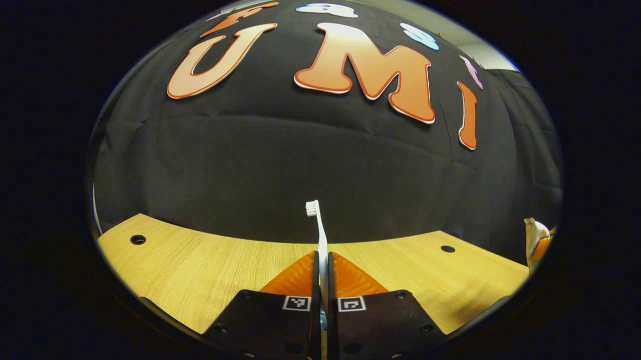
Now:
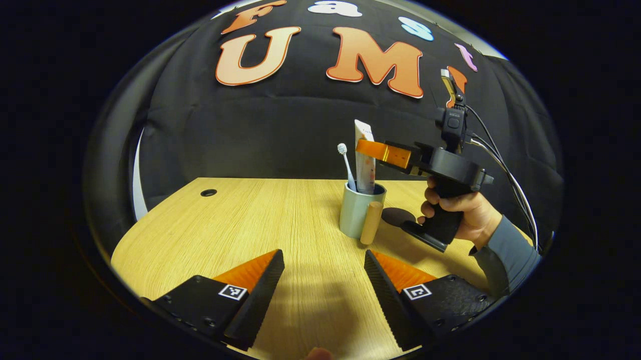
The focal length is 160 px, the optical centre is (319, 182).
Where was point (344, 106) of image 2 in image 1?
[319, 133]
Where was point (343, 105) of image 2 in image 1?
[318, 131]
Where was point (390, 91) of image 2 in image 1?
[391, 110]
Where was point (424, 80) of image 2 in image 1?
[435, 98]
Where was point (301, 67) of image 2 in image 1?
[260, 70]
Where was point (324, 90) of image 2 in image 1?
[290, 105]
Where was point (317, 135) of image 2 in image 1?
[272, 179]
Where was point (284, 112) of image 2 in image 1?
[225, 140]
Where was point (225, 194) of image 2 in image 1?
[152, 247]
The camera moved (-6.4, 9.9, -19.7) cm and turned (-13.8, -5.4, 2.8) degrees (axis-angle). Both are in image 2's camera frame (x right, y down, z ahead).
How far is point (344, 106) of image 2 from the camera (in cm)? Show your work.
Same point in image 1: (319, 133)
Lens distortion: too large to triangulate
Estimated depth: about 47.5 cm
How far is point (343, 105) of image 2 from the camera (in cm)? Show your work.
Same point in image 1: (318, 131)
Lens distortion: too large to triangulate
Estimated depth: about 47.3 cm
